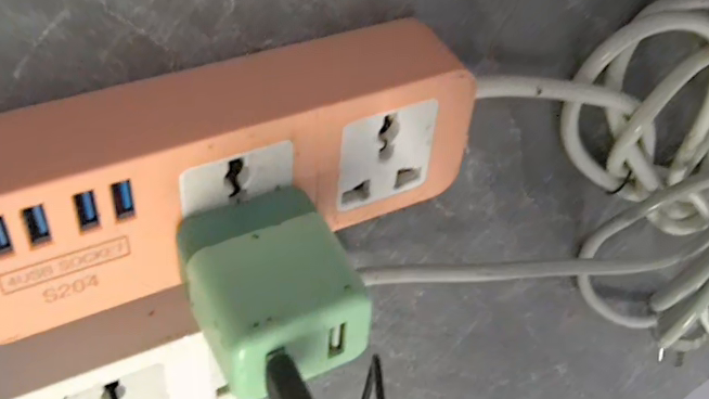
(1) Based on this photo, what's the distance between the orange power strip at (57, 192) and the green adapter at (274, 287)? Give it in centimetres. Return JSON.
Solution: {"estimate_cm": 5.8}
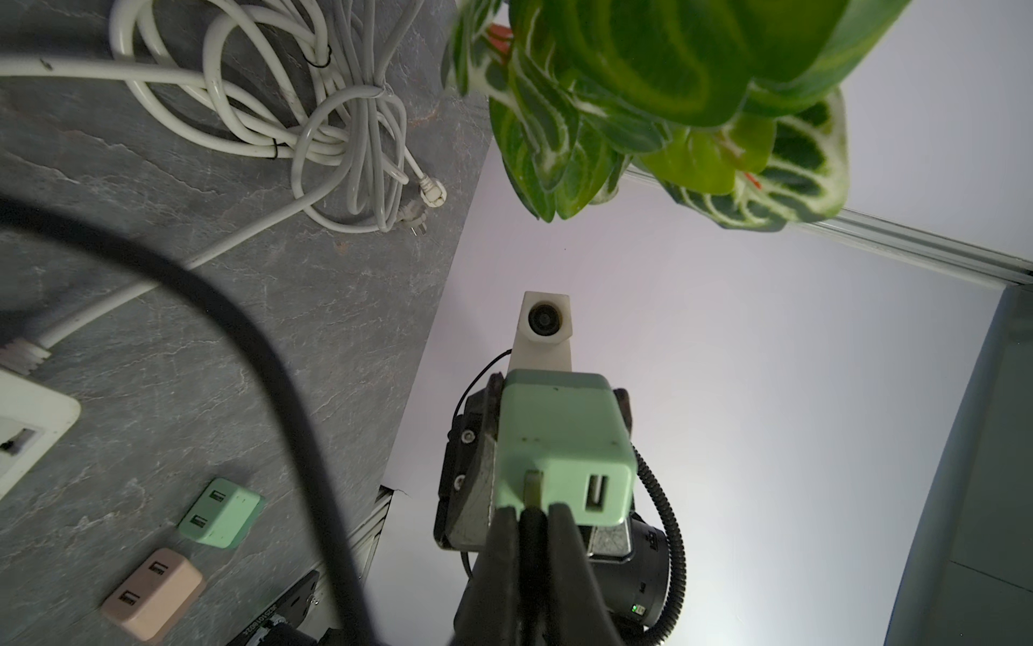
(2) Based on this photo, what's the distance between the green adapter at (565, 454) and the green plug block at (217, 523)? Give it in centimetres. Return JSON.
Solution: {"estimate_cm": 32.8}
